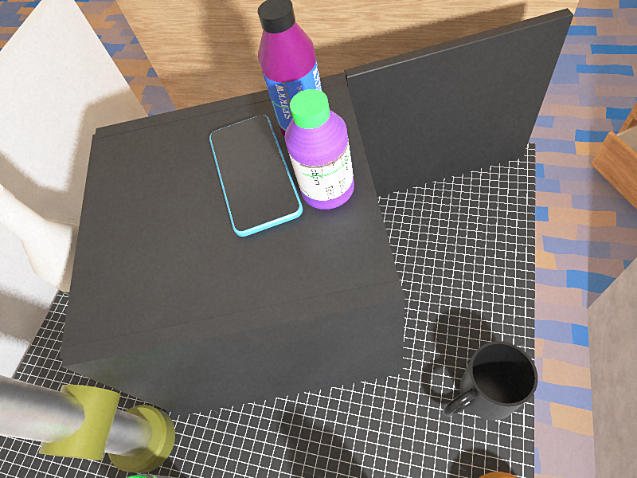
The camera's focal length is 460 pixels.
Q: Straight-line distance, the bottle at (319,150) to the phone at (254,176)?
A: Taking depth into account, the bottle at (319,150) and the phone at (254,176) are 11.3 cm apart.
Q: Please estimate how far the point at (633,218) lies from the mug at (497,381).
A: Measured point to point, the point at (633,218) and the mug at (497,381) are 108.1 cm apart.
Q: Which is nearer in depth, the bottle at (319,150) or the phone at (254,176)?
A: Looking at the bottle at (319,150) and the phone at (254,176), the camera sits closer to the bottle.
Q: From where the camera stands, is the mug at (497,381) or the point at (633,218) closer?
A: Comparing the mug at (497,381) with the point at (633,218), the nearer to the camera is the mug at (497,381).
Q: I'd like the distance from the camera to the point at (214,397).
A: Relative to the camera, the point at (214,397) sits at a depth of 56.2 cm.
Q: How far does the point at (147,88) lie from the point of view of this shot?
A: Along the camera's viewing axis, the point at (147,88) is 199.2 cm out.
